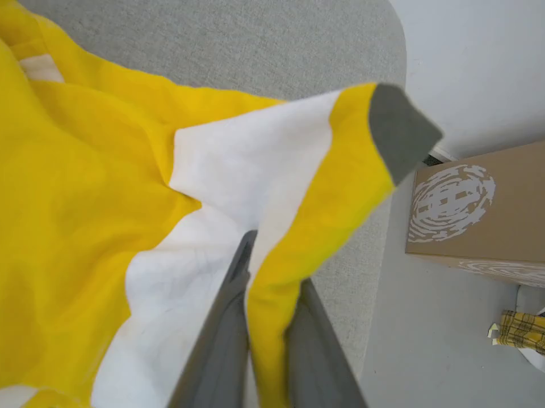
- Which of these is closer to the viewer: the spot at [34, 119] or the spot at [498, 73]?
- The spot at [34, 119]
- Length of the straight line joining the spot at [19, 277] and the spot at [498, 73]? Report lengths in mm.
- 665mm
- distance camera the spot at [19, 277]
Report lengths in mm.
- 94mm
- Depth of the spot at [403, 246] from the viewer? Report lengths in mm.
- 718mm
